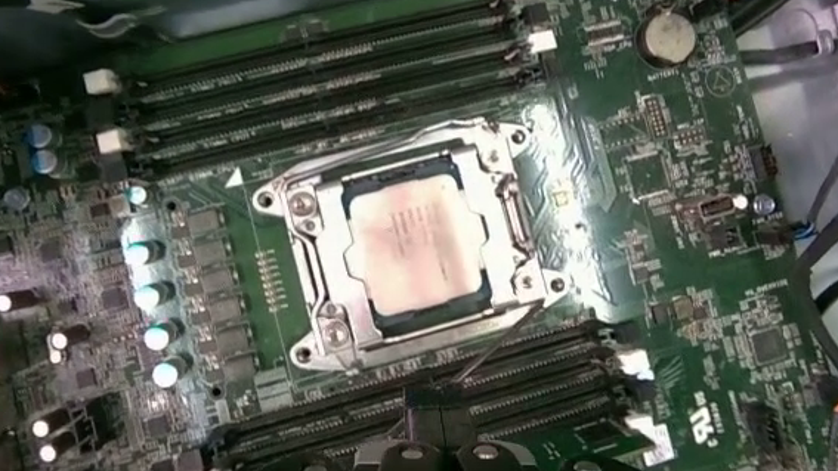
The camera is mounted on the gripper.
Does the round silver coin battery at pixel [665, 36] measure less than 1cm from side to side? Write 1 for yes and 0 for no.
0
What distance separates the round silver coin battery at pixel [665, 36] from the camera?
21.9cm
